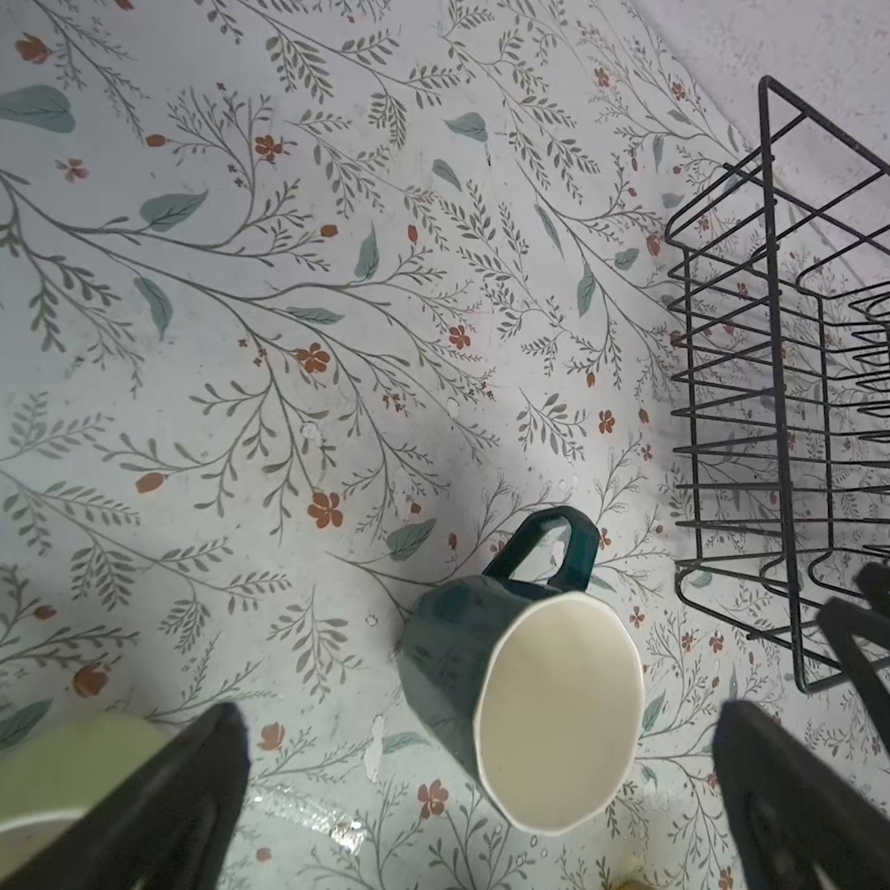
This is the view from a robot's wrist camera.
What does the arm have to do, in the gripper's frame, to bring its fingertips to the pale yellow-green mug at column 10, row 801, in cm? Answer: left 12 centimetres, then down 5 centimetres, then forward 2 centimetres
